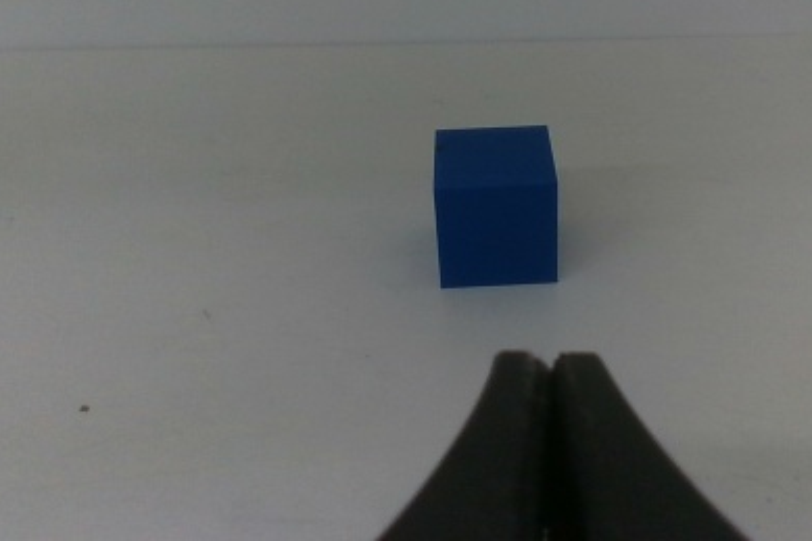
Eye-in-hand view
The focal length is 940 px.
Prompt: After going 200 millimetres forward, am I still short of the blue cube?
Response: yes

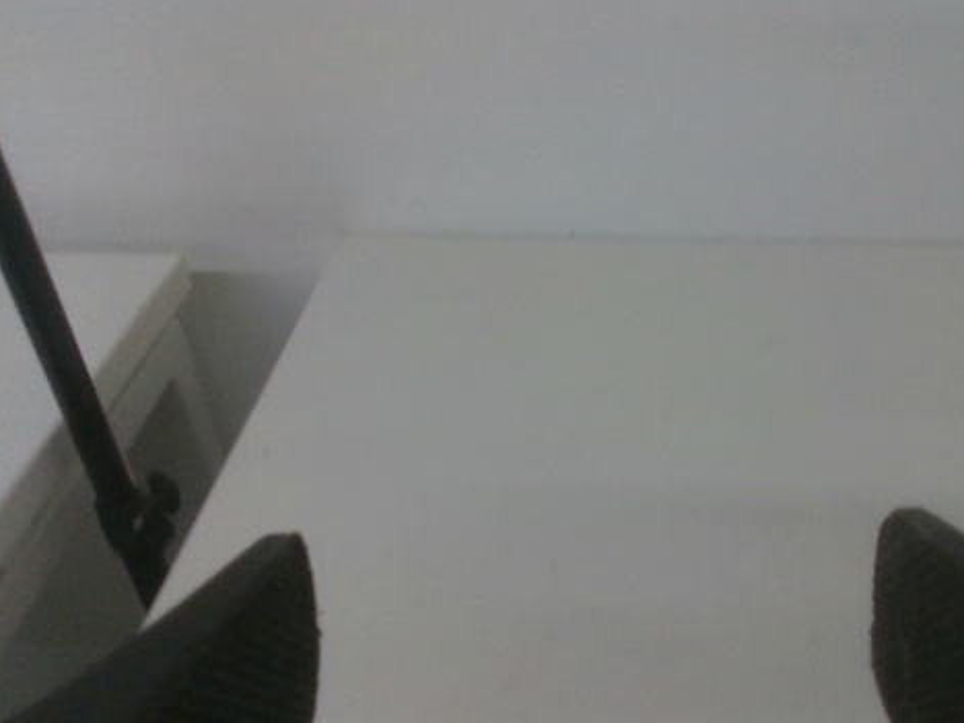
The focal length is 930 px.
Prompt: After going 700 millimetres forward, am I still short of the dark thin rod located at (19, 291)?
Response: no

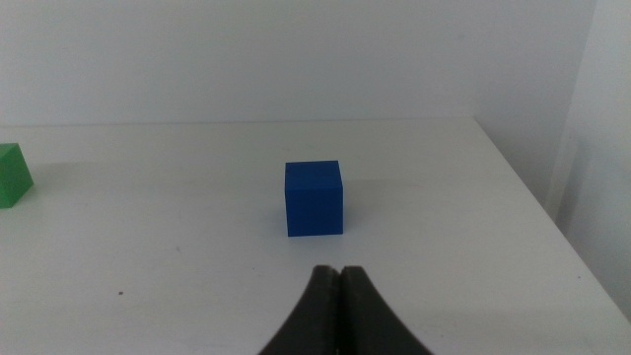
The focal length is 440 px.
Prompt: After going 110 millimetres forward, am I still short of the blue cube?
Response: yes

